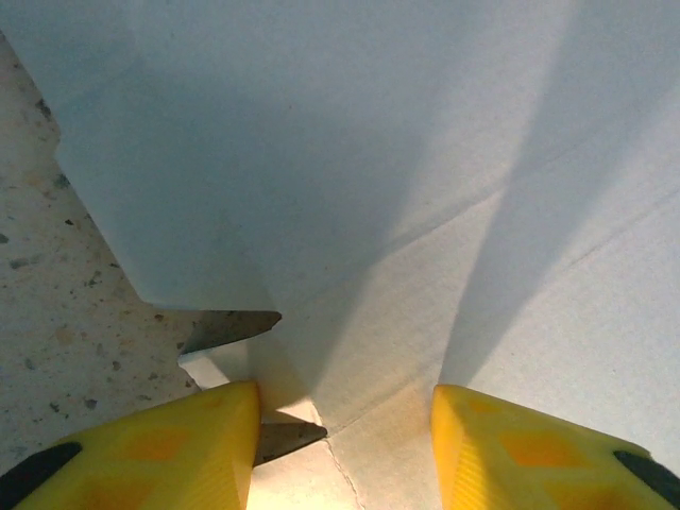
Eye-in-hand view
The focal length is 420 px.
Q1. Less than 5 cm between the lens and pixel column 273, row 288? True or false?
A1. False.

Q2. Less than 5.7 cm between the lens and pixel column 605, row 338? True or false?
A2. False.

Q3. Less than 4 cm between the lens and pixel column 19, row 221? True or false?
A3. False.

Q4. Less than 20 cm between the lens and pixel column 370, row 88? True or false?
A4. True.

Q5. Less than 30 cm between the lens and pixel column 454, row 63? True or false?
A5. True.

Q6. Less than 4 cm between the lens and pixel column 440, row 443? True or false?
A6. False.

